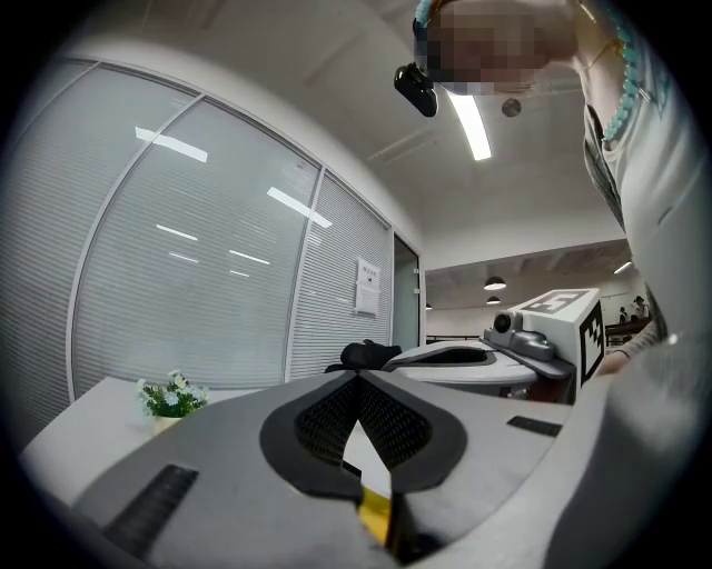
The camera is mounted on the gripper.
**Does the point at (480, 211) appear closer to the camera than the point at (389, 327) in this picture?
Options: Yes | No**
No

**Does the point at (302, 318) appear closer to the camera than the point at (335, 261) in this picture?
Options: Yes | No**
Yes

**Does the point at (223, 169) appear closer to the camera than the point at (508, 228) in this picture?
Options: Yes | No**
Yes

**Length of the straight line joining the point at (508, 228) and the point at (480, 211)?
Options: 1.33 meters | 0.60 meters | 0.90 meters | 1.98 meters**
0.60 meters

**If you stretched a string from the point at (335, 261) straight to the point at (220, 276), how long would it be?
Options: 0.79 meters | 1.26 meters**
0.79 meters

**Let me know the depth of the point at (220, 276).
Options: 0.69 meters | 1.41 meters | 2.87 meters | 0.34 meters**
0.69 meters

